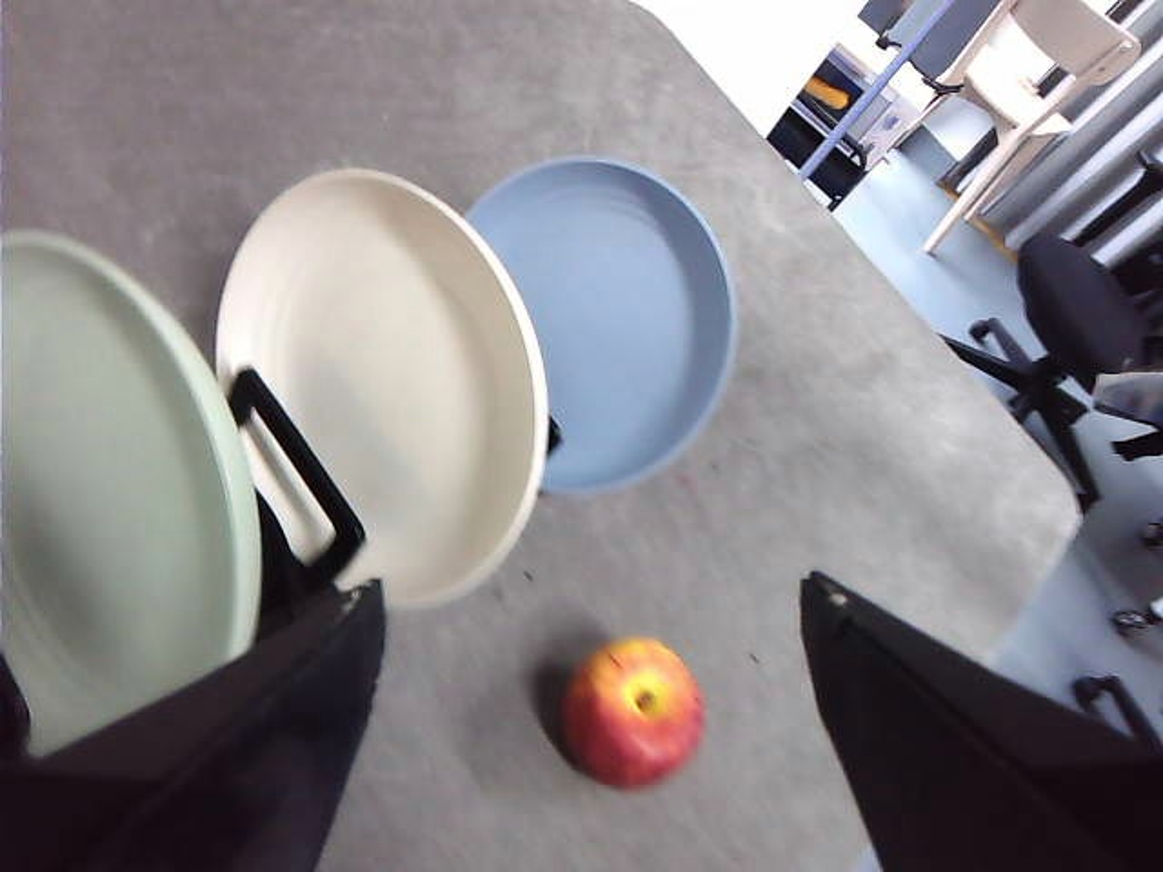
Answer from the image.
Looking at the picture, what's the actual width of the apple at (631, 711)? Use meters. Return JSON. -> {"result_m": 0.08}
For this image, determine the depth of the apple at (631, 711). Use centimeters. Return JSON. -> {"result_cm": 42}
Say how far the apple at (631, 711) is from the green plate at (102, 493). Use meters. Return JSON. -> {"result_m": 0.26}
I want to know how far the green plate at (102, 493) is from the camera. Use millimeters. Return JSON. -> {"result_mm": 330}
